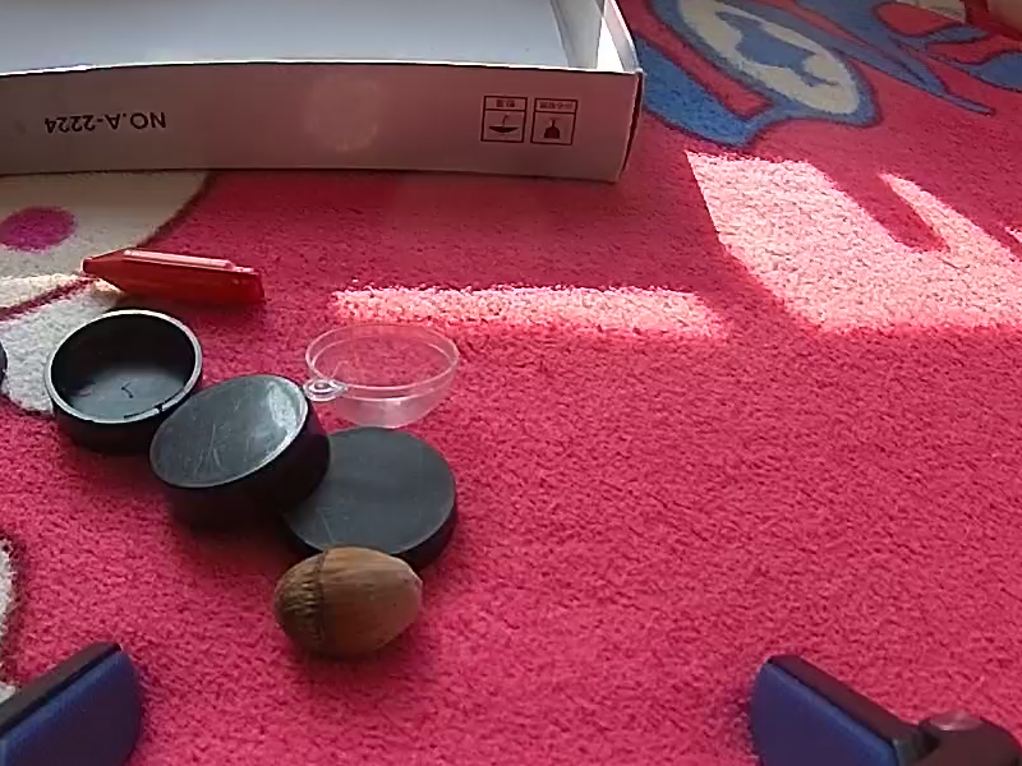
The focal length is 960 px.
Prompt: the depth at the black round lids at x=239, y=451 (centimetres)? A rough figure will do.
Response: about 17 centimetres

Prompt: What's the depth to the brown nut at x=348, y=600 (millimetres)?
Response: about 149 millimetres

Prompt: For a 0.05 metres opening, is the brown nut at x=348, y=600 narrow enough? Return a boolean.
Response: true

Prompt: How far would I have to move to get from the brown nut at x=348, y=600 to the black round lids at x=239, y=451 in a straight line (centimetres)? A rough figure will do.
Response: about 4 centimetres

